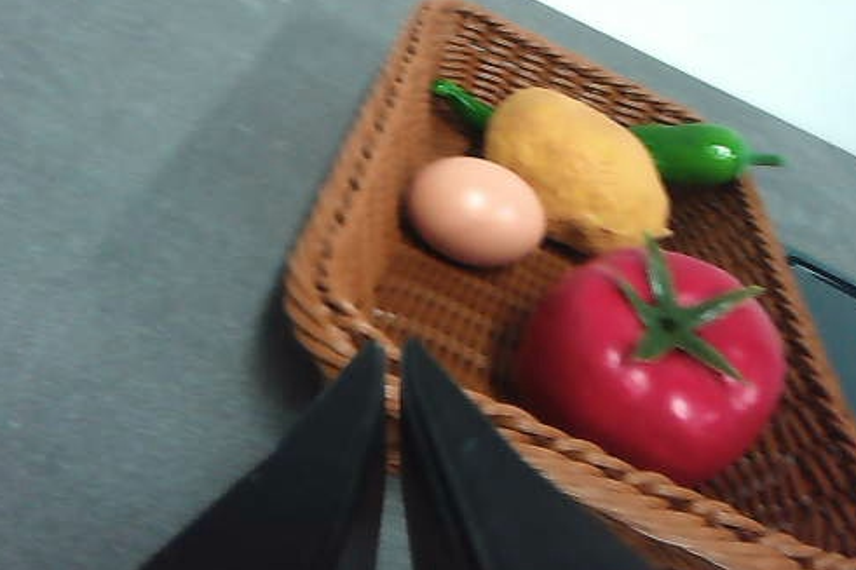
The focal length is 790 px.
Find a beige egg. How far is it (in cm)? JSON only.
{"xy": [475, 210], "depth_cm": 31.1}
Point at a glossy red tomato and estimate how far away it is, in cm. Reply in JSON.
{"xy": [651, 359], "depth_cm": 23.4}
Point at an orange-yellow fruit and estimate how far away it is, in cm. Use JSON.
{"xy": [576, 168], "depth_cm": 34.5}
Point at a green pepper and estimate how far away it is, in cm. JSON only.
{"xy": [689, 150], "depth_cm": 39.8}
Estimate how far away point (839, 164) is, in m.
0.72
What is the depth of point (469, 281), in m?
0.33
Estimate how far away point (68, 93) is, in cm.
33.1
